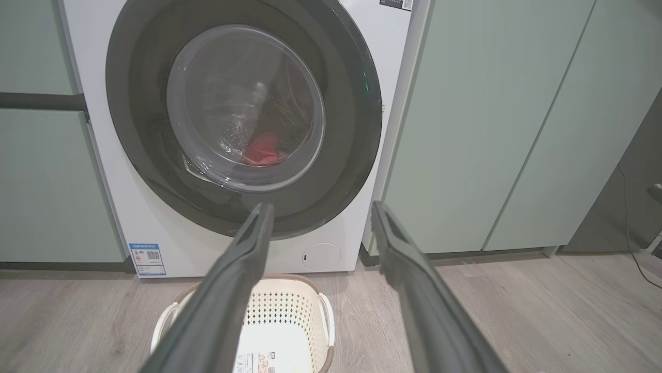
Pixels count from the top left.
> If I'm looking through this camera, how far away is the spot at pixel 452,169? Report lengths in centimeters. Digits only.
67.5
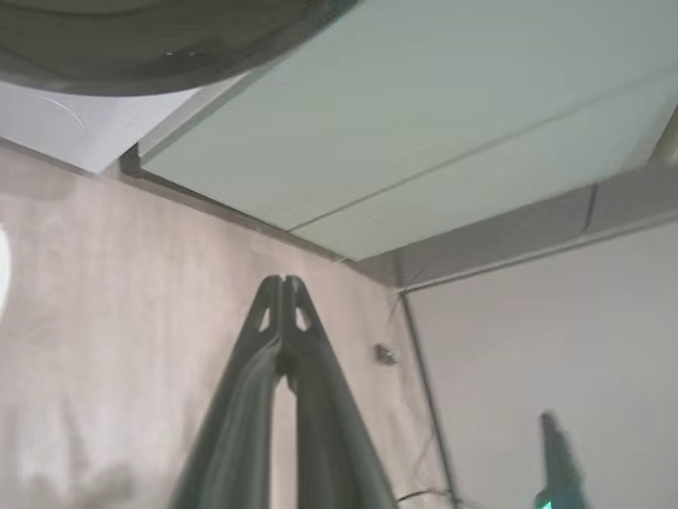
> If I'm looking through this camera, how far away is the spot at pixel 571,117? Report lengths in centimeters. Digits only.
55.9
